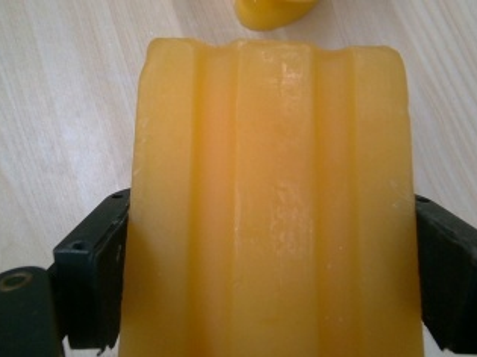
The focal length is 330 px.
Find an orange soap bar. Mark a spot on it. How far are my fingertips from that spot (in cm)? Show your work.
Where the fingertips would meet: pixel (257, 200), depth ~ 11.2 cm
Orange soap bar: pixel (273, 277), depth ~ 7.1 cm
Forward = object depth - fingertip depth = 7.1 - 11.2 = -4.1 cm
Right of the fingertips ~ 0.0 cm
Down from the fingertips ~ 1.4 cm
Total distance = sqrt(forward**2 + right**2 + down**2) = sqrt((-4.1)**2 + 0.0**2 + 1.4**2) = 4.3 cm
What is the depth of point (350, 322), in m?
0.071
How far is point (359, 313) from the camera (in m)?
0.071
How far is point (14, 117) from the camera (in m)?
0.162
